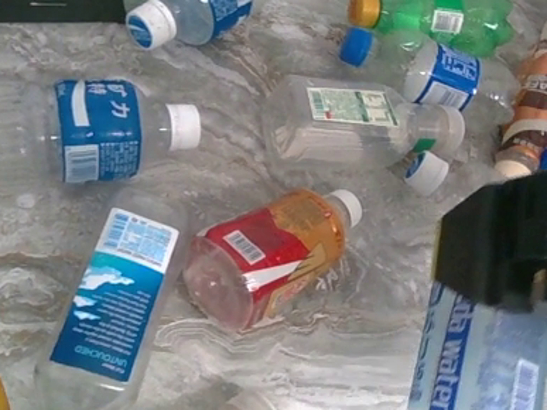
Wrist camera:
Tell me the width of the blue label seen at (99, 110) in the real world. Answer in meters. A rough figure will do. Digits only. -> 0.05
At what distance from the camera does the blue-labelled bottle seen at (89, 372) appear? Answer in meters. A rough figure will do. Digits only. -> 0.27
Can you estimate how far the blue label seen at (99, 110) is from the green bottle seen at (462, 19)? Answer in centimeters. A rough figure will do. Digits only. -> 34
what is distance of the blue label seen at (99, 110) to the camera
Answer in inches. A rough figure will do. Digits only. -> 13
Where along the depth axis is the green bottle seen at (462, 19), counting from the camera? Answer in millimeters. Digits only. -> 494
